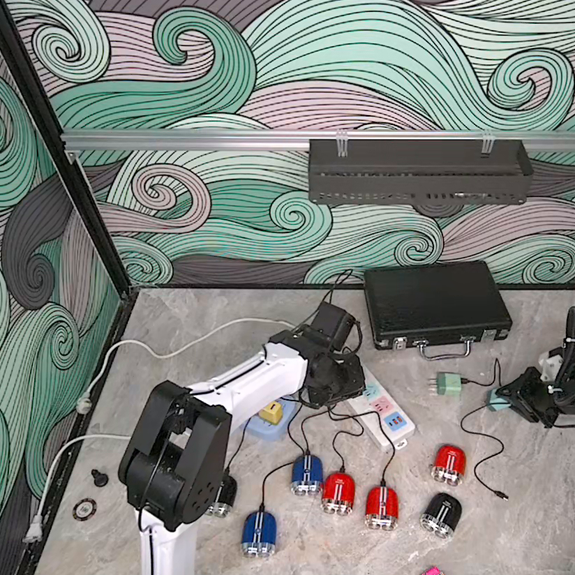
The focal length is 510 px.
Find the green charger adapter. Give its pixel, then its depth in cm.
(444, 383), 103.1 cm
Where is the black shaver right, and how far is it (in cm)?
(443, 513), 85.3 cm
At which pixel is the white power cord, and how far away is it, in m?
(82, 405), 1.051 m
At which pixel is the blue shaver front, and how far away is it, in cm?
(258, 530), 83.3 cm
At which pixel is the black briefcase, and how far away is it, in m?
(438, 323), 1.071 m
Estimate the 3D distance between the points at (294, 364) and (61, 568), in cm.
54.7
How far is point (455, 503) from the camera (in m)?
0.872
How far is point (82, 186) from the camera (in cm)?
104.4
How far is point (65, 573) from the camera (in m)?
0.821
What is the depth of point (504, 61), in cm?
88.3
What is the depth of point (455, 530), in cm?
85.2
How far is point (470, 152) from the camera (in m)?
0.972
